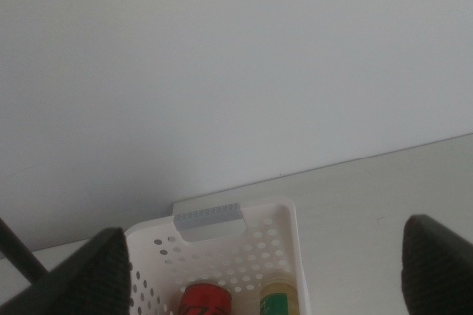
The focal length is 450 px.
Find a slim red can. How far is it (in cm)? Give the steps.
Pixel: (206, 301)
Opposite edges: (180, 300), (231, 300)
Apparent size = 231 - 180 = 51 px
Actual size ~ 5.4 cm
Depth = focal length * actual size / apparent size = 450 * 5.4 / 51 = 47.6 cm
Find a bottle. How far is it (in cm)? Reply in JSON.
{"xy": [278, 293], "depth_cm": 47.0}
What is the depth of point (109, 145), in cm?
61.6
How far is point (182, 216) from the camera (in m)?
0.466
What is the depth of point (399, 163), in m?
0.632
